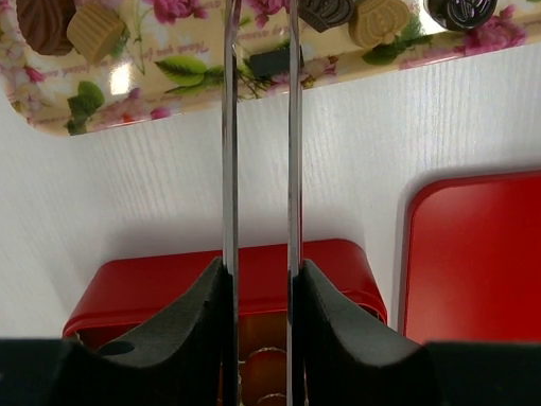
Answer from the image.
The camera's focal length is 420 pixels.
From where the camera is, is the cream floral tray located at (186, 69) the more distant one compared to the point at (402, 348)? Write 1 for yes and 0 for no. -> 1
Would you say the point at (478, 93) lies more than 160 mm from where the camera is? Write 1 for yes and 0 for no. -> 1
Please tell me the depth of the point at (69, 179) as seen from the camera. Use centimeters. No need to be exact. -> 25 cm
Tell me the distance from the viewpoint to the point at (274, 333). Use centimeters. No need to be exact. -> 24 cm
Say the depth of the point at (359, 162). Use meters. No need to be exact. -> 0.24 m
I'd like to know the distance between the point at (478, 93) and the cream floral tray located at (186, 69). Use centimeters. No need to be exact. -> 16 cm
